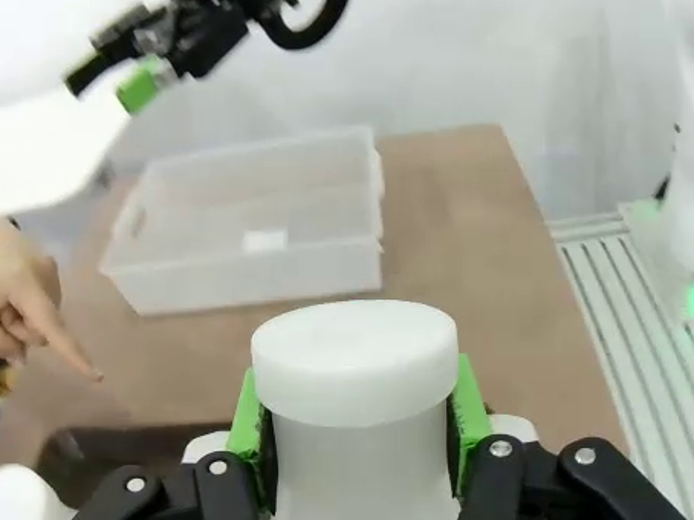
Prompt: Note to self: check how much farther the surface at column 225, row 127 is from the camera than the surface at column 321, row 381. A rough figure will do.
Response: 1.41 meters

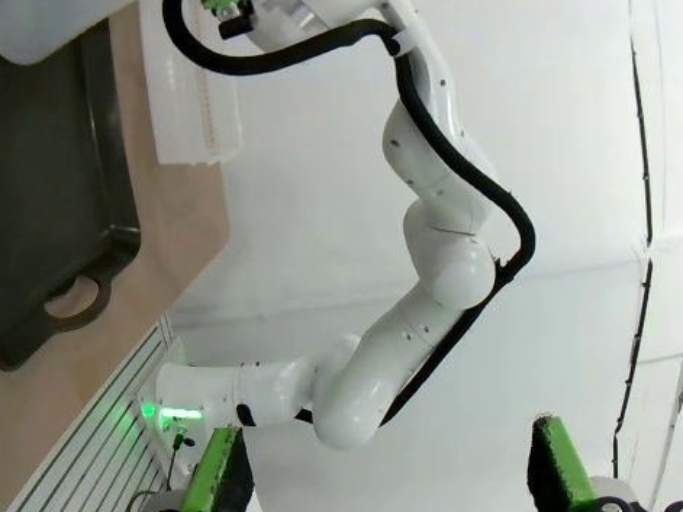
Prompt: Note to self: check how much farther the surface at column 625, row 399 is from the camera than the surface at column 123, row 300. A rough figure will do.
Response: 1.08 meters

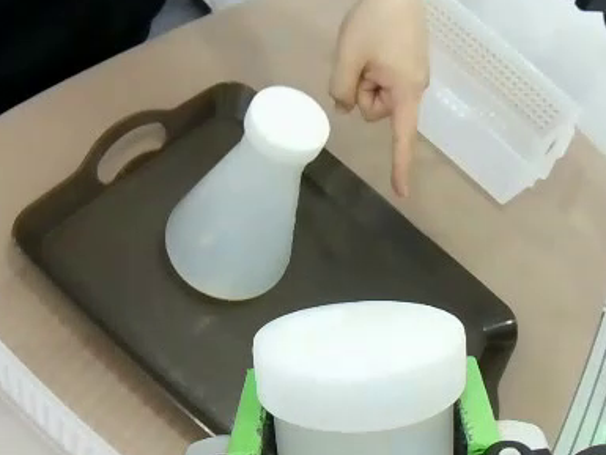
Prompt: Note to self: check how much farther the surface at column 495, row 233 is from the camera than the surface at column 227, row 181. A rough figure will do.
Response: 0.24 meters

